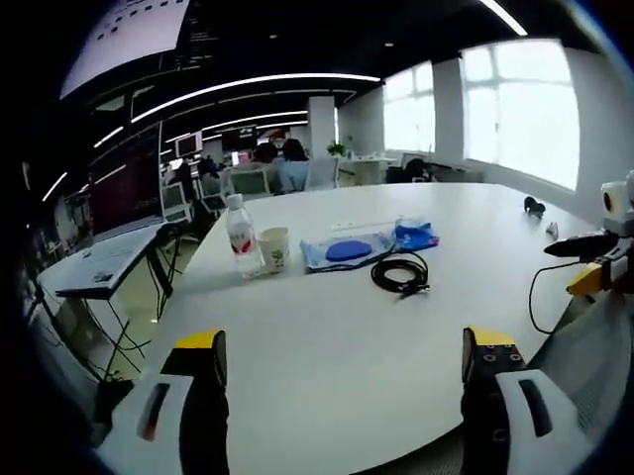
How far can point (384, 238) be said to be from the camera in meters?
0.513

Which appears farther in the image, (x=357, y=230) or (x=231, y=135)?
(x=231, y=135)

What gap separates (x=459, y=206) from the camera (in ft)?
2.732

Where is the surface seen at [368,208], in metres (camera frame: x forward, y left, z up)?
(0.819, -0.121, 0.143)

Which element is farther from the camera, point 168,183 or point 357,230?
point 168,183

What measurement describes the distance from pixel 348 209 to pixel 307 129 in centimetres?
556.1

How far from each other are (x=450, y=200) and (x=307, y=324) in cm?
92.8

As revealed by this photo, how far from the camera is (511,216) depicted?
28.51 inches

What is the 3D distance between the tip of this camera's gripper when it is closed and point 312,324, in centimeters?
20.3

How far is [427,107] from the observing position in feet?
9.415

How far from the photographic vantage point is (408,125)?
137.48 inches

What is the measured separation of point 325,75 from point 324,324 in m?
4.567

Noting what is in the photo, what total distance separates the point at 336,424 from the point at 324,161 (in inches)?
86.92

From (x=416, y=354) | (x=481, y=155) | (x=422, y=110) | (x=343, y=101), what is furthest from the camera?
(x=343, y=101)

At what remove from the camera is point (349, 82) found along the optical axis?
13.555 feet

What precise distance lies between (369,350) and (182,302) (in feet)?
1.250

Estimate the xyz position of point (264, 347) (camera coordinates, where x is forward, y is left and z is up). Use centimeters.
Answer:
(26.6, 10.5, -15.1)

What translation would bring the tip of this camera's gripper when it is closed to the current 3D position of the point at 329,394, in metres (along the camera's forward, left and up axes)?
(0.078, 0.007, -0.127)

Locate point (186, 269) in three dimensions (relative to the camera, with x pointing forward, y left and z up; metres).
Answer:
(0.458, 0.407, -0.068)

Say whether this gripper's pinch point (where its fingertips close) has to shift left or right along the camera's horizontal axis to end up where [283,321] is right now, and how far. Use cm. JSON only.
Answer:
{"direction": "left", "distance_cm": 8.4}

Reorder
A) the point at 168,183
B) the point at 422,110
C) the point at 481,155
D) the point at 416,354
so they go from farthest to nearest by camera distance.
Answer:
the point at 422,110
the point at 481,155
the point at 168,183
the point at 416,354

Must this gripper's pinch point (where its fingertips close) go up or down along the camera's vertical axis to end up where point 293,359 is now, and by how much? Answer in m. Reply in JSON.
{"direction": "down", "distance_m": 0.105}

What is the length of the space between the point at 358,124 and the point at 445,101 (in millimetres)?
3323

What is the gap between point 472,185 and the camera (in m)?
1.319

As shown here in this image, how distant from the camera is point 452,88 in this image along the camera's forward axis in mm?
2124

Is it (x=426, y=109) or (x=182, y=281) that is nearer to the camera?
(x=182, y=281)

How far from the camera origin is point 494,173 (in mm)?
2009
